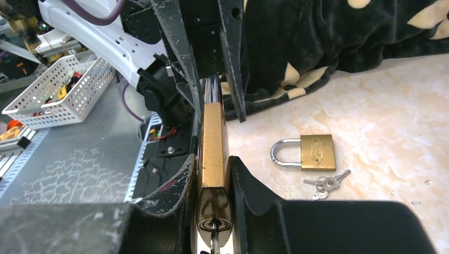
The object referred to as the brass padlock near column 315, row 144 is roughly 10.0 cm long.
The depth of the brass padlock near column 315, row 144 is 37.2 cm.
